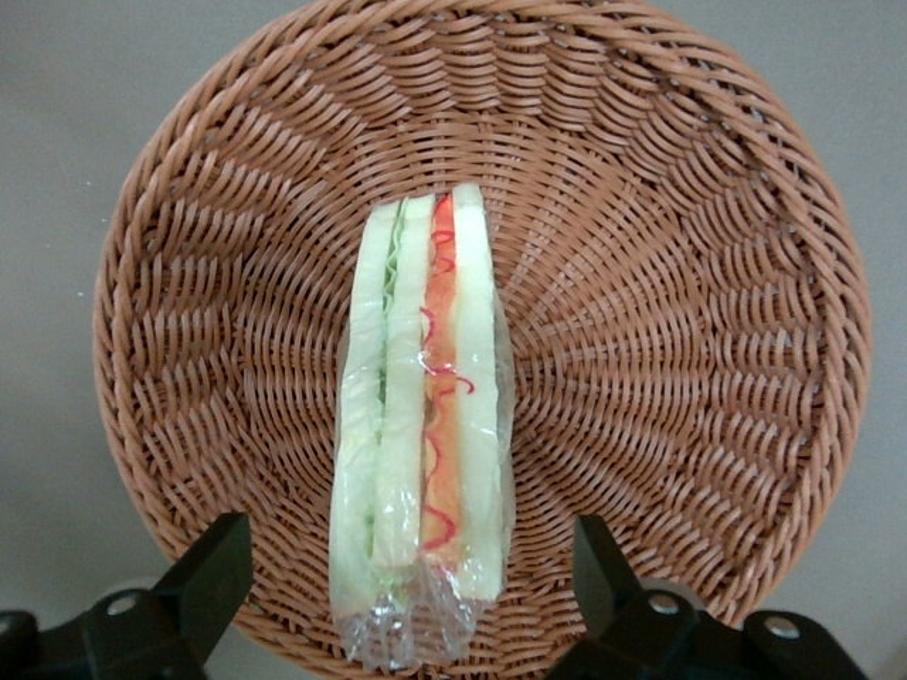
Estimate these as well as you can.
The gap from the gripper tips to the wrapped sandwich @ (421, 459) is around 2 centimeters.
